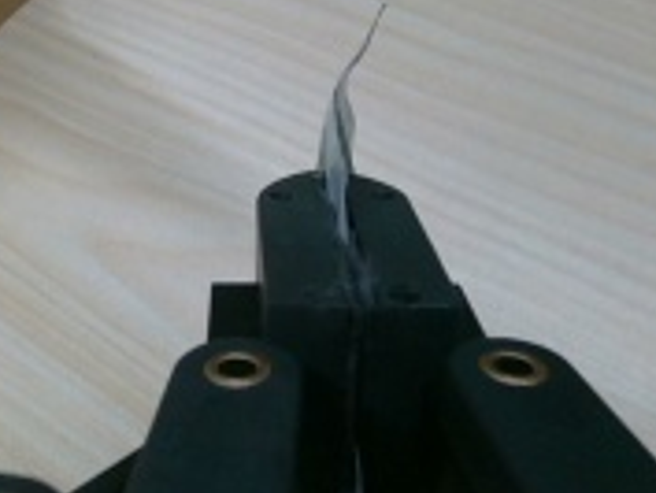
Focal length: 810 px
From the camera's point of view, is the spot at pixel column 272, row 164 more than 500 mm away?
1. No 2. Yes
1
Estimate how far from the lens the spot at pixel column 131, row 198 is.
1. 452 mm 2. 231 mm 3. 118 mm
2
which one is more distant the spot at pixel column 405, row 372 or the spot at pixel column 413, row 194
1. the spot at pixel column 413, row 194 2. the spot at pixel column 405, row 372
1
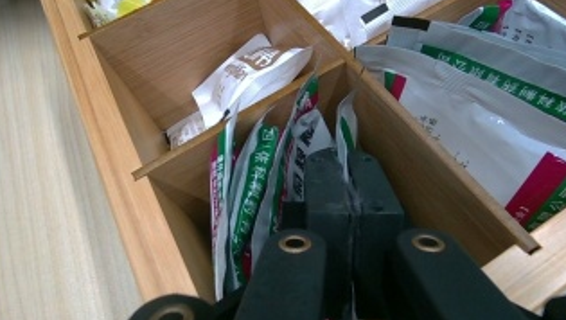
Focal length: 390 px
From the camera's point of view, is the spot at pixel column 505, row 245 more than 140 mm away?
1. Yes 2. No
2
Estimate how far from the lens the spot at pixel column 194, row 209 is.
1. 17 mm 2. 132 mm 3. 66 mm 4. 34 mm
2
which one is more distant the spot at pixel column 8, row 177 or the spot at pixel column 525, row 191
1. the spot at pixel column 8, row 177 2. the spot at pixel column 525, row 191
1
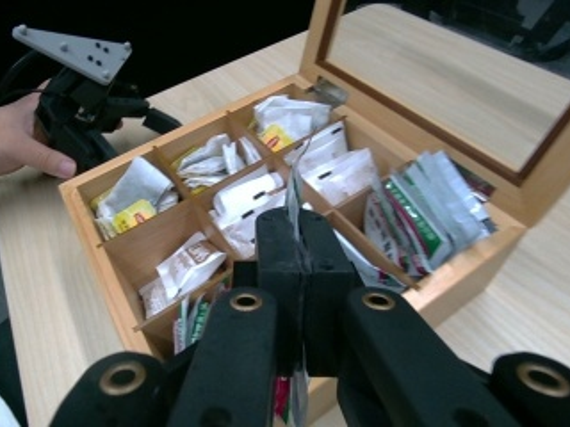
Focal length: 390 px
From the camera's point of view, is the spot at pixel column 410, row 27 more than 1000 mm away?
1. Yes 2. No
2
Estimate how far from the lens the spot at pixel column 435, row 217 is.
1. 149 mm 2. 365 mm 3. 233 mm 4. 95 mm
3
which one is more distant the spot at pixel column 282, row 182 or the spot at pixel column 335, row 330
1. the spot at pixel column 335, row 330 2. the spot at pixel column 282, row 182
2
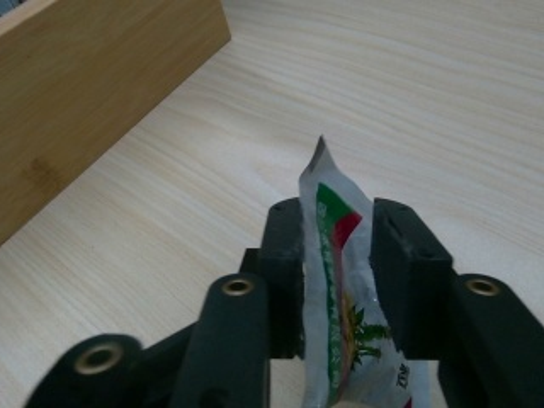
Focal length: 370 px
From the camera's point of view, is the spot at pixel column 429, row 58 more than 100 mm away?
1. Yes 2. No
1
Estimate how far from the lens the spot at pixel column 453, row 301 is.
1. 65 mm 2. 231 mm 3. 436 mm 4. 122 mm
1
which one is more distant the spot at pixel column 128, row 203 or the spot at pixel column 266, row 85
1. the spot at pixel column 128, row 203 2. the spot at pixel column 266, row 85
2
